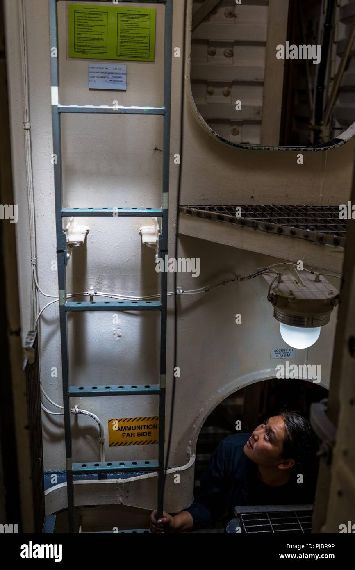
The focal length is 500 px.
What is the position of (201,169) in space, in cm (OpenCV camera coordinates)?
(11, -53, 229)

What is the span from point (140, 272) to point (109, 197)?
0.38 meters

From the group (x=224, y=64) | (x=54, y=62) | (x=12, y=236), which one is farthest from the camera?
(x=224, y=64)

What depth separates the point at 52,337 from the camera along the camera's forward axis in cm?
243

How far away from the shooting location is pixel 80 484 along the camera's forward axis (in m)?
2.56

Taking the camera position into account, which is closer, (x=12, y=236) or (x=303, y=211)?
(x=12, y=236)

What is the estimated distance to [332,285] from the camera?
8.41 ft

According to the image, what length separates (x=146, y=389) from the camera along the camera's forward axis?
2316 millimetres

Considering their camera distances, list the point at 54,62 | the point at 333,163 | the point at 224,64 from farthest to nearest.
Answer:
the point at 224,64 > the point at 333,163 > the point at 54,62

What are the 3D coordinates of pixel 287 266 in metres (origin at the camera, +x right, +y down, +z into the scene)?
(0.53, -0.09, 2.39)

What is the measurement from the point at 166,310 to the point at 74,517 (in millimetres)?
1142

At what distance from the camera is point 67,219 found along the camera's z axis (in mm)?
2324

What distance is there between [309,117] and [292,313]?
1.90 meters

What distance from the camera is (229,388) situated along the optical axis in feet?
8.57

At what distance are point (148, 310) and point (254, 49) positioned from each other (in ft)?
5.92

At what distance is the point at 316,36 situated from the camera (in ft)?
10.8

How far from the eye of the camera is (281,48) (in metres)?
2.98

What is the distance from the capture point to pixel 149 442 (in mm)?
2604

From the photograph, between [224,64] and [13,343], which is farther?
[224,64]

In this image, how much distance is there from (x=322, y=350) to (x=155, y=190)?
4.03 ft

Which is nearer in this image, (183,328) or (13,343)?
(13,343)

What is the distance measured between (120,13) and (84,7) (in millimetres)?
148

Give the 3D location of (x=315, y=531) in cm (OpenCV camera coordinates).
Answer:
(25, 45, 91)
